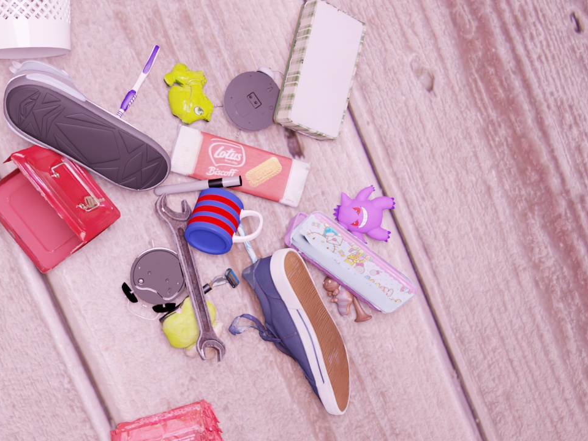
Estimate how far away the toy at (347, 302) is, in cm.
94.4
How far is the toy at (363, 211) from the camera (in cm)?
93.9
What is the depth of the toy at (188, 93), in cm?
89.9
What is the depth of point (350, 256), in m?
0.855
